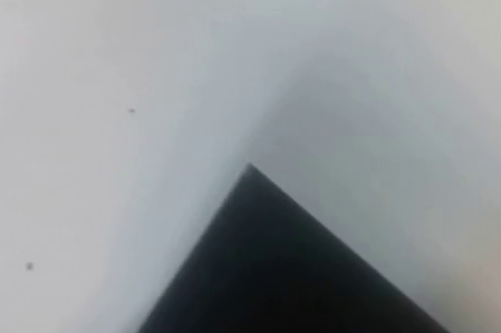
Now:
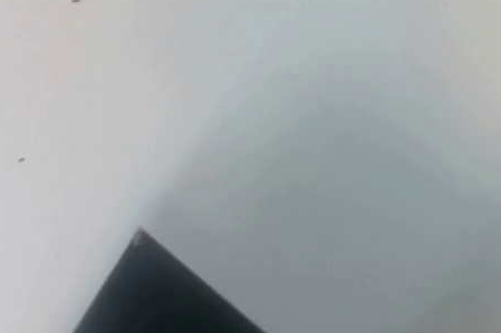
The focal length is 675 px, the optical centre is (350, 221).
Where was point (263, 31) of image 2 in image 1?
[338, 18]
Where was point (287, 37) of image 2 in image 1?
[357, 24]
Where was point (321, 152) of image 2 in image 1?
[384, 121]
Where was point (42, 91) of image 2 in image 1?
[148, 58]
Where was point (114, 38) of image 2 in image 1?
[210, 16]
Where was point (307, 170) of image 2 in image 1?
[371, 135]
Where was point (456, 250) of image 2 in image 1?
[491, 204]
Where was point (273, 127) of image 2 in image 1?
[344, 99]
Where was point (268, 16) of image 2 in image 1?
[342, 5]
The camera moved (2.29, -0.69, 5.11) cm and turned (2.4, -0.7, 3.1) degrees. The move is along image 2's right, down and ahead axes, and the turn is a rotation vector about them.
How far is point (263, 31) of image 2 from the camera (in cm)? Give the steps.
Match in image 1: (338, 18)
Lens distortion: small
Without the rotation = (338, 18) rotated by (-2.4, 0.7, -3.1) degrees = (336, 49)
Shift in x = 336 - 263 = 73 px
Pixels from centre = 336 - 350 = -14 px
Depth = (focal length * move right - pixels from centre * move ahead) / shift = (675 * 2.29 - (-14) * 5.11) / 73 = (1545.75 - (-71.54)) / 73 = 1617.29 / 73 = 22.2 cm
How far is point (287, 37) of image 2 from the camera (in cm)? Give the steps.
Match in image 1: (357, 24)
Lens distortion: small
Without the rotation = (357, 24) rotated by (-2.4, 0.7, -3.1) degrees = (355, 54)
Shift in x = 355 - 287 = 68 px
Pixels from centre = 355 - 350 = 5 px
Depth = (focal length * move right - pixels from centre * move ahead) / shift = (675 * 2.29 - 5 * 5.11) / 68 = (1545.75 - 25.55) / 68 = 1520.2 / 68 = 22.4 cm
